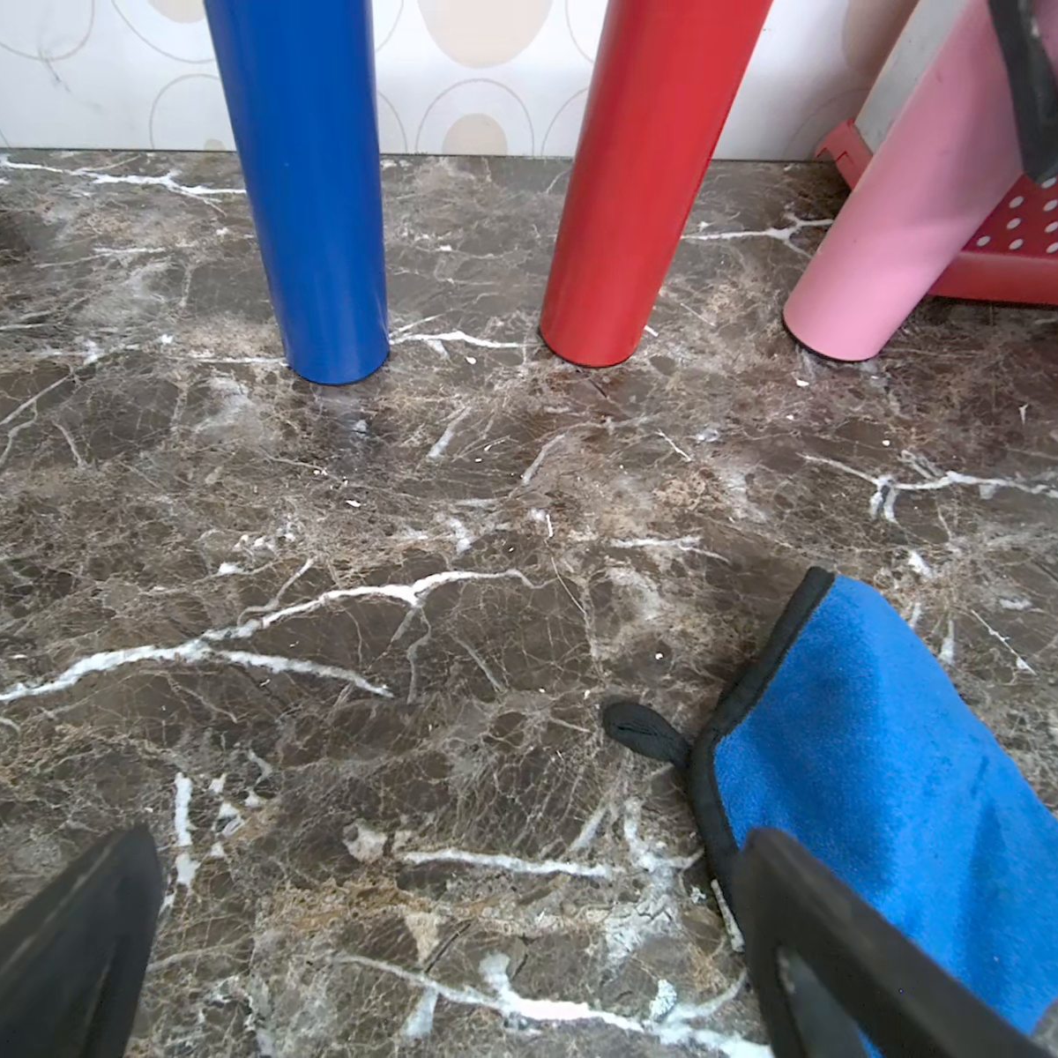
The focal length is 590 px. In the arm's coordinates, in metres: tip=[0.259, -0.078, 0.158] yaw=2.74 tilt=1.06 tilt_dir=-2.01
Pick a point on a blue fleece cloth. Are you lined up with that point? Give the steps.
Blue fleece cloth: pixel (864, 762)
Where the gripper would land if lowered vertically: (421, 913)
Error right in the image ≈ 0.151 m
Error up in the image ≈ 0.038 m
Image right, in the arm's axes = (cos(yaw), sin(yaw)) = (cos(2.74), sin(2.74)) = (-0.920, 0.391)
Image up, in the arm's axes = (-sin(yaw), cos(yaw)) = (-0.391, -0.920)
Move = error right * image right + error up * image up = 0.151 * (-0.920, 0.391) + 0.038 * (-0.391, -0.920) = (-0.154, 0.024) m
Target = tip + move = (0.259, -0.078) + (-0.154, 0.024) = (0.105, -0.054) m
Distance to move = sqrt((-0.154)^2 + 0.024^2) = 0.156 m
Lined up (within 0.02 m)? 0.156 >= 0.02, so no
